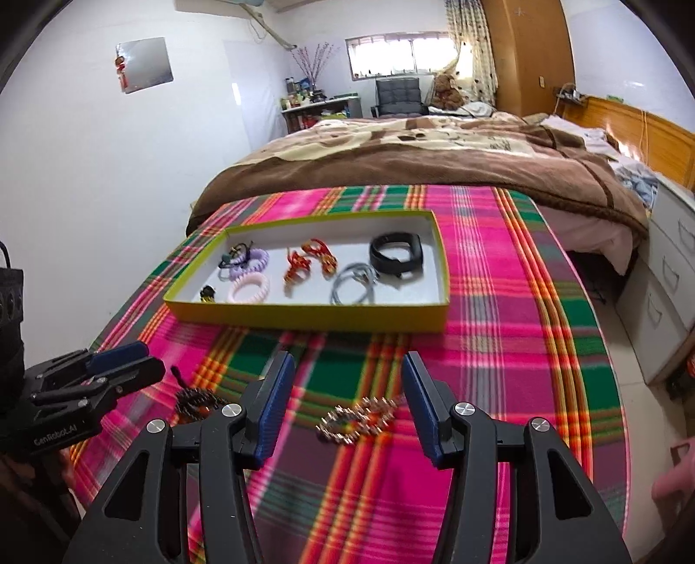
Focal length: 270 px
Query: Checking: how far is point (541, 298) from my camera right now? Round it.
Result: around 0.20 m
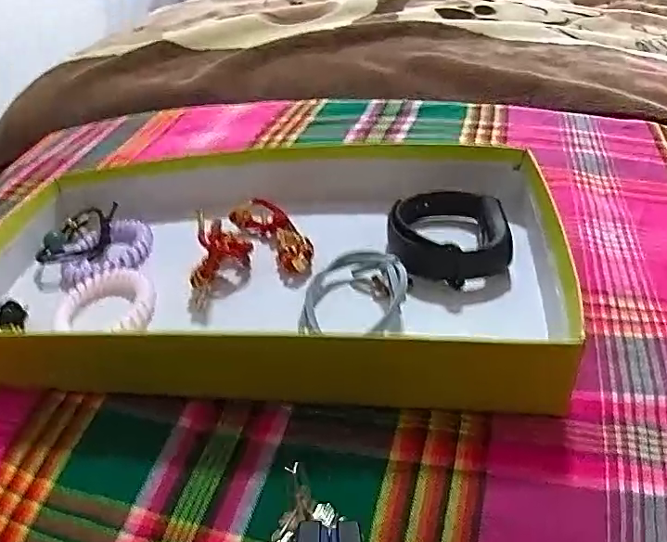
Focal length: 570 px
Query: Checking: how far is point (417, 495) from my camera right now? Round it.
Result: around 0.16 m
